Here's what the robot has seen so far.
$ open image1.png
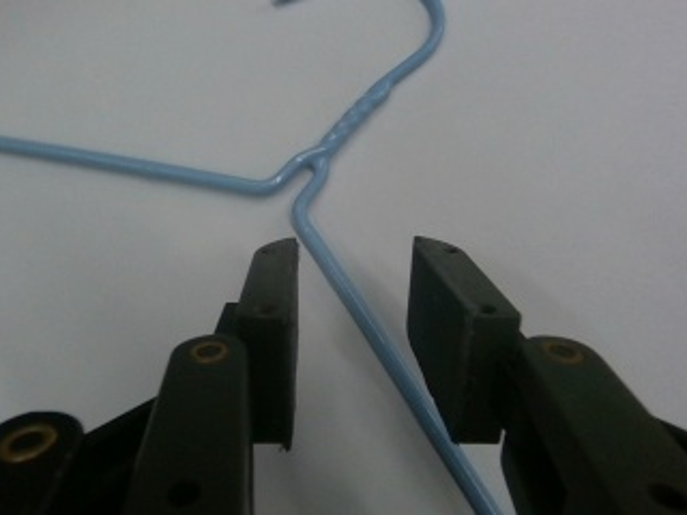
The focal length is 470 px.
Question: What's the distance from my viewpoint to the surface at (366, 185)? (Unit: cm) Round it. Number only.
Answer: 14

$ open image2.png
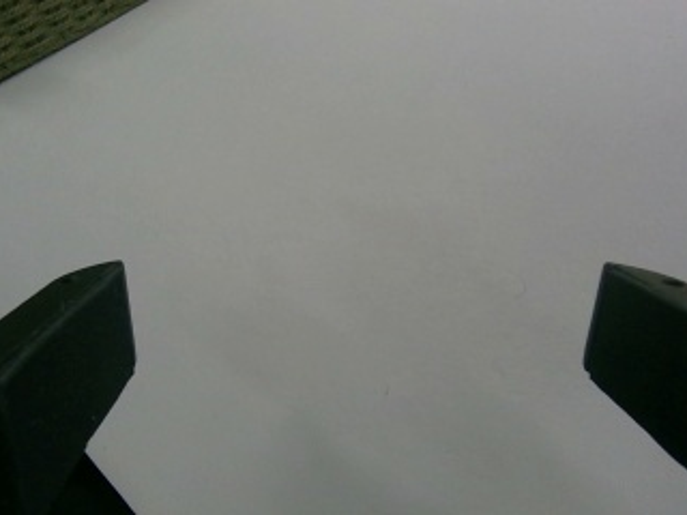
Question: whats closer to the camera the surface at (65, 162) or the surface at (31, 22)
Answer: surface at (65, 162)

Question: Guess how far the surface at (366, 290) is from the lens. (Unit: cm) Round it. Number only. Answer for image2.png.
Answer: 23

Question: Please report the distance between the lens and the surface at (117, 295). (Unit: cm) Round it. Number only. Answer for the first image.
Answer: 13

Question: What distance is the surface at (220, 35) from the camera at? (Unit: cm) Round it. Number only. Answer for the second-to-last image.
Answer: 16

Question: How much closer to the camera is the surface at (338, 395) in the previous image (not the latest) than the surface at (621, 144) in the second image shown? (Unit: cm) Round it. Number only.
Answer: 15

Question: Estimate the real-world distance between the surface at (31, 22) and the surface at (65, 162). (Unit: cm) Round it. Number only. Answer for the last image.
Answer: 16

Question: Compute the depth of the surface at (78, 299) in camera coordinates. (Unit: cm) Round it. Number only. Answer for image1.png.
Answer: 13

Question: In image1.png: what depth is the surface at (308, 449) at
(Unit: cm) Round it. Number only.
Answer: 12

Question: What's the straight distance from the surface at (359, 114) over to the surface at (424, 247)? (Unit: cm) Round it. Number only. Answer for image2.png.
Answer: 12

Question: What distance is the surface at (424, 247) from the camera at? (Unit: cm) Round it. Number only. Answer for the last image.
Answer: 24

